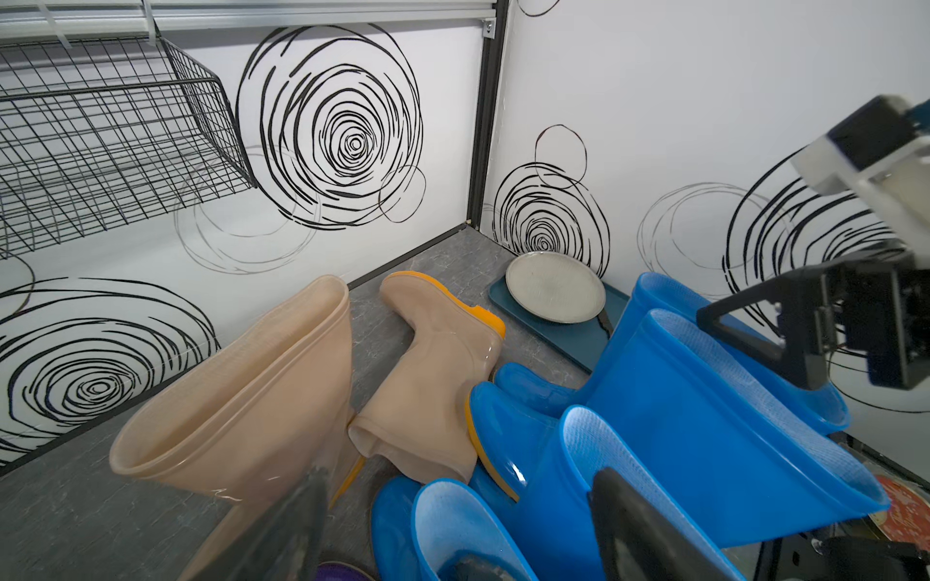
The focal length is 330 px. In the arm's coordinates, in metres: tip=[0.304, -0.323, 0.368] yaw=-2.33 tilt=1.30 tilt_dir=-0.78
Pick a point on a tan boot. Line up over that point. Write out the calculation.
Tan boot: pixel (408, 426)
Where the gripper would land: (447, 554)
Error right in the image ≈ -0.041 m
Error up in the image ≈ 0.147 m
Image right, in the arm's axes = (cos(yaw), sin(yaw)) = (cos(-2.33), sin(-2.33)) = (-0.688, -0.725)
Image up, in the arm's axes = (-sin(yaw), cos(yaw)) = (0.725, -0.688)
Move = error right × image right + error up × image up = -0.041 × (-0.688, -0.725) + 0.147 × (0.725, -0.688) = (0.135, -0.071) m
Goal = tip + move = (0.304, -0.323) + (0.135, -0.071) = (0.439, -0.394) m
Length of the move = √(0.135² + (-0.071)²) = 0.153 m
Lined up before moving (within 0.02 m)? 0.153 ≥ 0.02, so no
